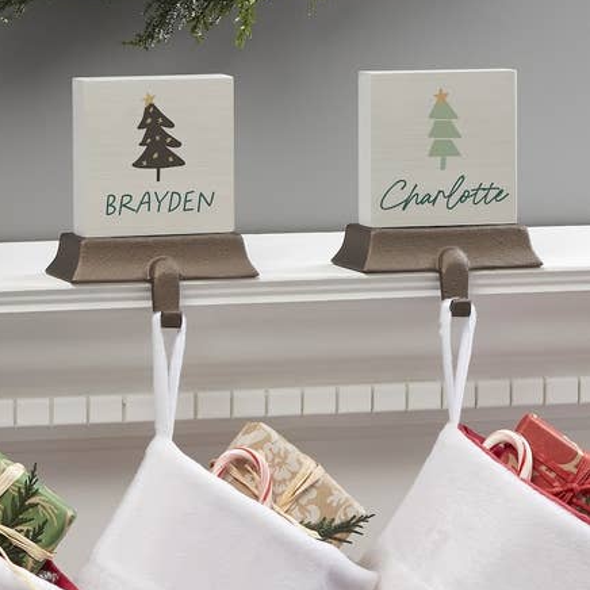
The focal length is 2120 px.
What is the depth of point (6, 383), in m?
1.393
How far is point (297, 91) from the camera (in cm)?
152.9
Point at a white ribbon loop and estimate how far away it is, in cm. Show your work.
Pixel: (462, 363)
Endpoints: (448, 299), (455, 424)
Span in the image = sqrt((455 - 448)^2 + (424 - 299)^2) = 125 px
Actual span ≈ 8.1 cm
Depth = focal length * actual span / span in the image = 2120 * 8.1 / 125 = 137.4 cm
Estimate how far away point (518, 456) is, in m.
1.333
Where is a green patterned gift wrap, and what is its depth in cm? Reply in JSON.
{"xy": [11, 504], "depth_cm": 126.5}
